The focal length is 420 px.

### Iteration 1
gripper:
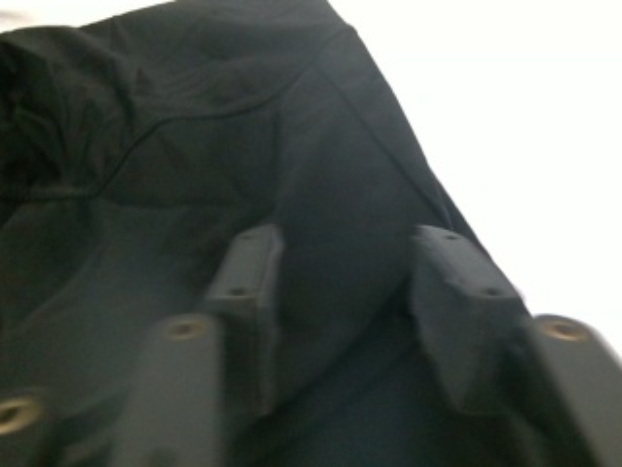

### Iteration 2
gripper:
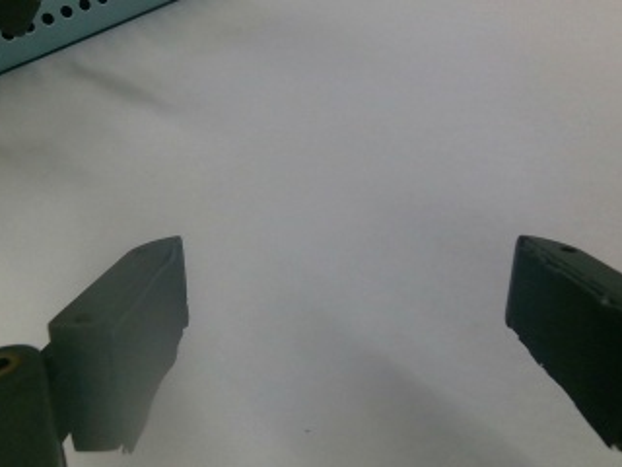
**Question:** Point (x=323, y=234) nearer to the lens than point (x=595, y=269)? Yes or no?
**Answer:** No

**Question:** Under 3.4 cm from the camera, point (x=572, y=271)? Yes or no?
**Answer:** No

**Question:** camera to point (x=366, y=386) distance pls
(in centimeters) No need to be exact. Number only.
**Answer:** 14

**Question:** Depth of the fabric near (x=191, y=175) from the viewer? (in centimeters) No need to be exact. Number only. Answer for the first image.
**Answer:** 20

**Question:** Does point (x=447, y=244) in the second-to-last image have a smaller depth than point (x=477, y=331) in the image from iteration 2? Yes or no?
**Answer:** Yes

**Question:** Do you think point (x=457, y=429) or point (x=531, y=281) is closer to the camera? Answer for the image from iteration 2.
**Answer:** point (x=531, y=281)

